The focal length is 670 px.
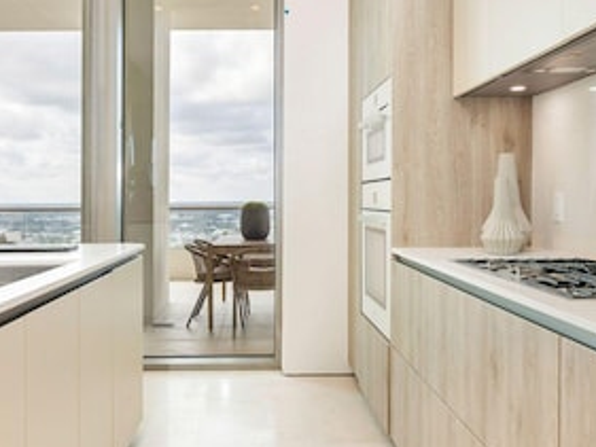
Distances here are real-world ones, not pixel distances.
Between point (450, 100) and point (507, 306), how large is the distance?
1447 millimetres

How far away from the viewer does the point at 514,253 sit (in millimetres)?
2492

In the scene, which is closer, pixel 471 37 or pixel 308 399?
pixel 471 37

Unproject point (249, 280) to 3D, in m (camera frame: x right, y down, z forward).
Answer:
(-0.32, 0.37, 4.34)

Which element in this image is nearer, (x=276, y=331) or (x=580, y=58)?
(x=580, y=58)

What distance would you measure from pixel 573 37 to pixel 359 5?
2155mm

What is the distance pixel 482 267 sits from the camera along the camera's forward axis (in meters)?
2.02

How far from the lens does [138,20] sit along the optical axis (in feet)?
14.0

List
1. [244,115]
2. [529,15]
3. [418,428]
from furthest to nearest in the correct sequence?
[244,115] > [418,428] > [529,15]

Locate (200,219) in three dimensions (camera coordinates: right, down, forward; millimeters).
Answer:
(-647, -30, 4398)

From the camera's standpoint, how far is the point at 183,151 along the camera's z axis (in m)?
4.33

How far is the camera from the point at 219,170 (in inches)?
171

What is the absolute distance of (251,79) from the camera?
4344 mm

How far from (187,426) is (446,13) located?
87.7 inches

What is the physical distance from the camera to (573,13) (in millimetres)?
1692

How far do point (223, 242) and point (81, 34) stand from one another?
5.27ft

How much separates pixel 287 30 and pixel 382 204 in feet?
5.23

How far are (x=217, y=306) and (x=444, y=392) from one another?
2564 millimetres

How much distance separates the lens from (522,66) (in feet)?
6.97

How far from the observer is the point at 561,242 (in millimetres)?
2534

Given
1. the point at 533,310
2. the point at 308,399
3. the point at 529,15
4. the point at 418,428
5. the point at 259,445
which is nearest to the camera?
the point at 533,310

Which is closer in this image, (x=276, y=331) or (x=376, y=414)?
(x=376, y=414)

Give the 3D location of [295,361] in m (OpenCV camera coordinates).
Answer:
(-0.02, 0.86, 4.19)
